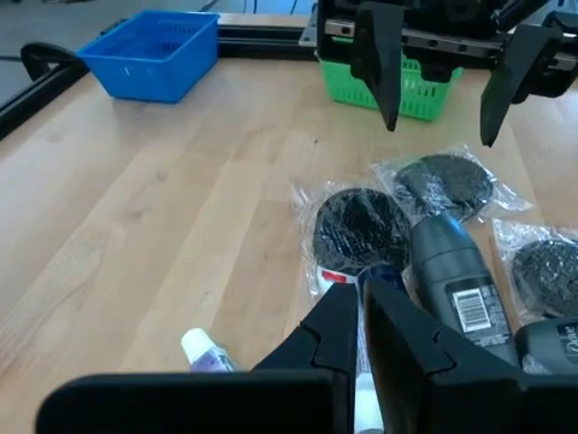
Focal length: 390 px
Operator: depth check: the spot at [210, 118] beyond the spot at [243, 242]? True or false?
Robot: True
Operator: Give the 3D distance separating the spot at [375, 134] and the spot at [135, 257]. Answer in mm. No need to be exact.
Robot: 256 mm
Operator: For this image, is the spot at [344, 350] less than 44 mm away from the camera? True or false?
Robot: False
